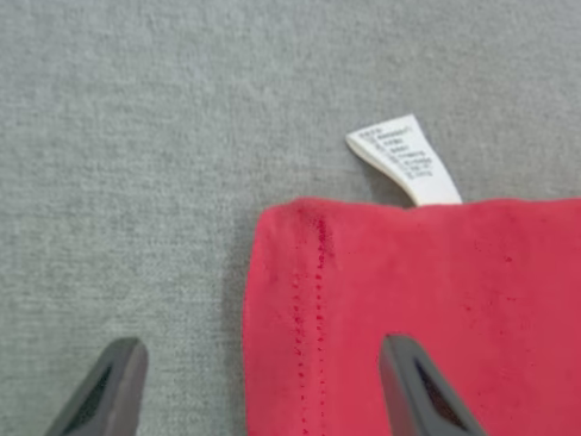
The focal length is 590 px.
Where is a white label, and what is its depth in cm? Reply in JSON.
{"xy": [389, 145], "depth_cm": 16.6}
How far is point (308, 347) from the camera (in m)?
0.128
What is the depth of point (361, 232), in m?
0.140
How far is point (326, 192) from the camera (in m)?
0.156
